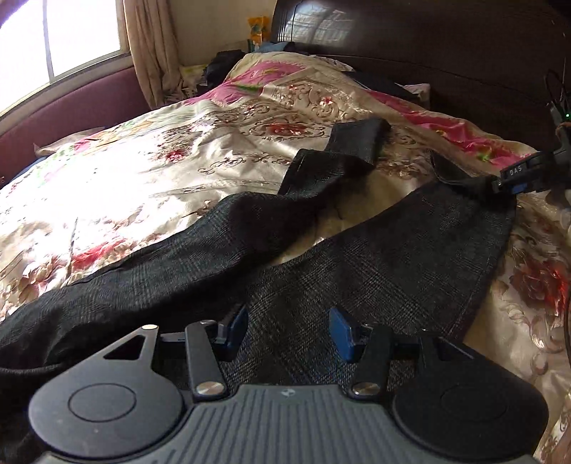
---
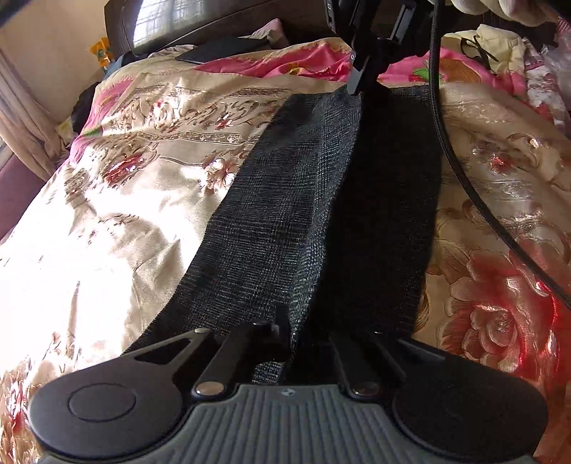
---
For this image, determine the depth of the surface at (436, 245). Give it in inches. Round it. roughly 6 inches
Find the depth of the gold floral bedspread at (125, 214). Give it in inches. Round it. roughly 13 inches
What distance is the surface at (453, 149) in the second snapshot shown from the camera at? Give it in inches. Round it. roughly 8 inches
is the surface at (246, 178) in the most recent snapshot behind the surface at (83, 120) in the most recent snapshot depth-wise no
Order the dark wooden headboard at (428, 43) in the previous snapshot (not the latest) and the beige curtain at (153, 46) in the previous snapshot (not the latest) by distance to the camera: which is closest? the dark wooden headboard
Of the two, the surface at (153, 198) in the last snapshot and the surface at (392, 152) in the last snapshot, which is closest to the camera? the surface at (392, 152) in the last snapshot
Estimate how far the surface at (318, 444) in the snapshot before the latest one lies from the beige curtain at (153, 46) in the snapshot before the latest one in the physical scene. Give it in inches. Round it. roughly 91 inches
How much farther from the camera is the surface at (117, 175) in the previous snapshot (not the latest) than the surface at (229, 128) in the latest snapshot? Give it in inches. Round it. 5 inches
